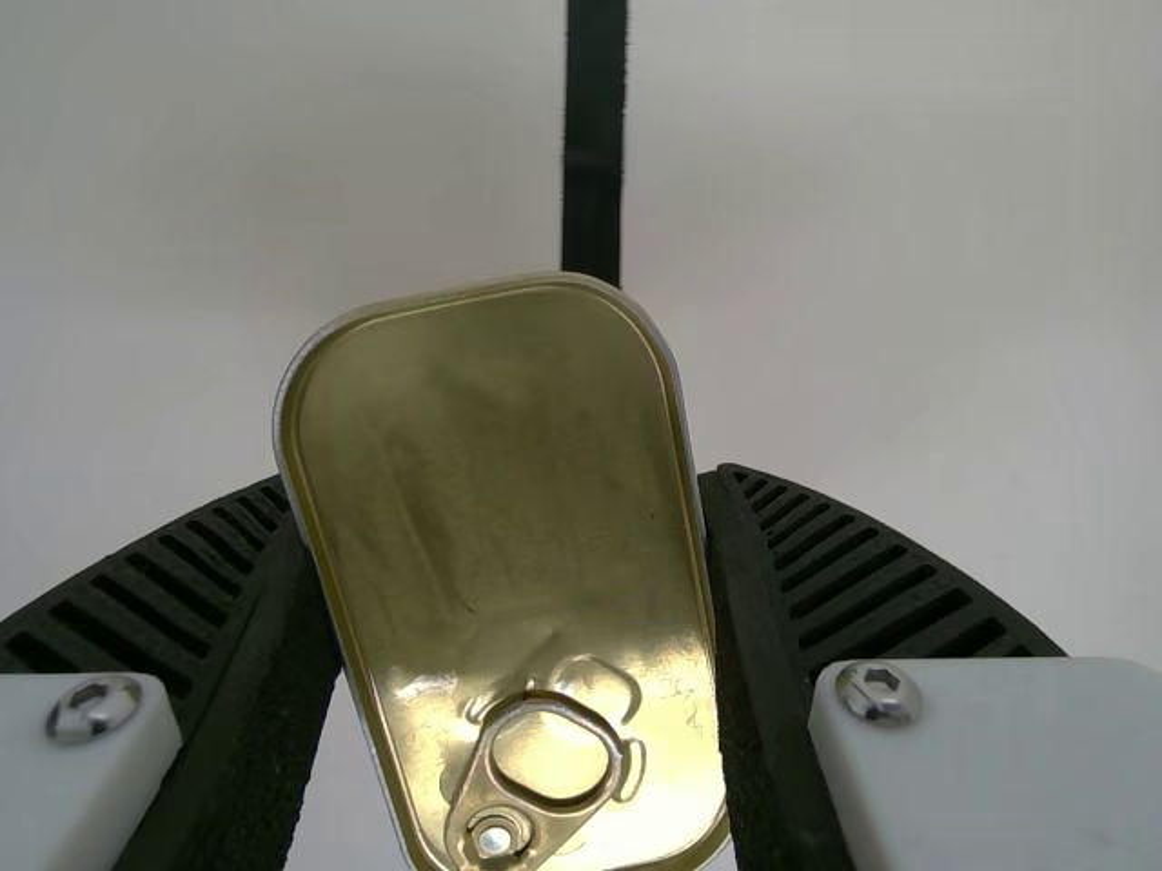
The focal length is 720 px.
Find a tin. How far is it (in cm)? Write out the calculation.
Pixel: (491, 472)
Edges: (333, 620), (703, 557)
Apparent size = √((703 − 333)² + (620 − 557)²) = 375 px
Real size ≈ 5.1 cm
Distance from the camera = focal length × real size ÷ apparent size = 720 × 5.1 ÷ 375 = 9.8 cm
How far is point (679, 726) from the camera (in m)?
0.102
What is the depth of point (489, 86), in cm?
21.5
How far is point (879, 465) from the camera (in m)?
0.232
